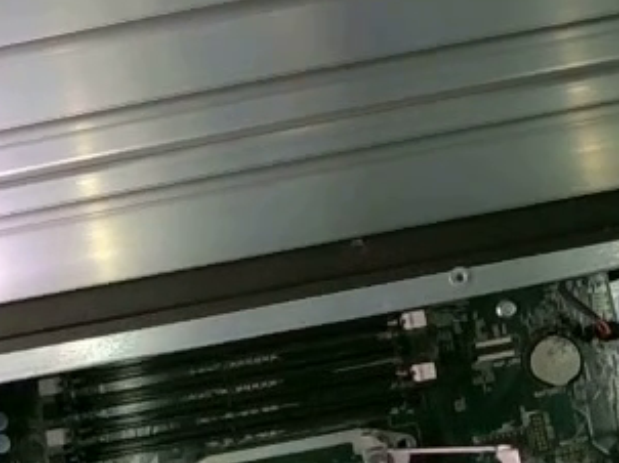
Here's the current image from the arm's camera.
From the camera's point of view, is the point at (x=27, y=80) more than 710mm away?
Nope.
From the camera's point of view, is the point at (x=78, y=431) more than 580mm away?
Nope.
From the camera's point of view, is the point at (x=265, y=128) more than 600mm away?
Nope.
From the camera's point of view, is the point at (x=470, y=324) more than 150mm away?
Yep.
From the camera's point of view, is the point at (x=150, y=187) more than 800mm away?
Nope.
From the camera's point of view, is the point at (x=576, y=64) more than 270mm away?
Yep.
